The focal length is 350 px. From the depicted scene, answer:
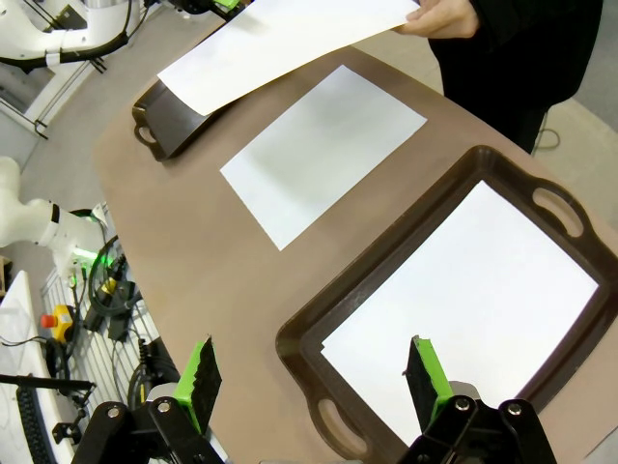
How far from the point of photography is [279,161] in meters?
0.56

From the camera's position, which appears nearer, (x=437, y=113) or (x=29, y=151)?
(x=437, y=113)

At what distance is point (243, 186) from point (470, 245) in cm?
36.2

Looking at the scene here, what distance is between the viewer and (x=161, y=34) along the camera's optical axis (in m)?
2.87

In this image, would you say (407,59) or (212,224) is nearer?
(212,224)

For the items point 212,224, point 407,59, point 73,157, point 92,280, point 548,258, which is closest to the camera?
point 548,258

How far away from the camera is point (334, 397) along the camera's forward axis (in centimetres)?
39.9

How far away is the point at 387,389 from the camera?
1.253ft

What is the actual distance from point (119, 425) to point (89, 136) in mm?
3395

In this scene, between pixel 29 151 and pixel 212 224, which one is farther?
pixel 29 151

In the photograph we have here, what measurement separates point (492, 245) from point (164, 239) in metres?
0.53

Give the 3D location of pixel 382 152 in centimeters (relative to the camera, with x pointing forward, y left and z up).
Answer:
(49.5, -10.6, 13.3)

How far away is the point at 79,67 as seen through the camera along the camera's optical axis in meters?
3.15

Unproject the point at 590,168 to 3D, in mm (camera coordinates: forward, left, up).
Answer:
(1134, -1207, 318)

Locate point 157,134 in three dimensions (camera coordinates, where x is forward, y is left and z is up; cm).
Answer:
(70.7, 34.3, 24.1)

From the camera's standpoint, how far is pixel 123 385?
2.267 ft

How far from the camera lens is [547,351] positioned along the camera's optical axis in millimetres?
327

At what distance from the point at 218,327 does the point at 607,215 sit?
1478 millimetres

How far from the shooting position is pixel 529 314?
13.78 inches

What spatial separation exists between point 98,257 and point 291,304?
2.040ft

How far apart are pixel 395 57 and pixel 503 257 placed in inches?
65.53

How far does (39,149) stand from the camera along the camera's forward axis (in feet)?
10.49

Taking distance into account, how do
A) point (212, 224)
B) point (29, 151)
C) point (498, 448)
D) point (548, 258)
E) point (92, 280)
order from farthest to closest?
point (29, 151) → point (92, 280) → point (212, 224) → point (548, 258) → point (498, 448)
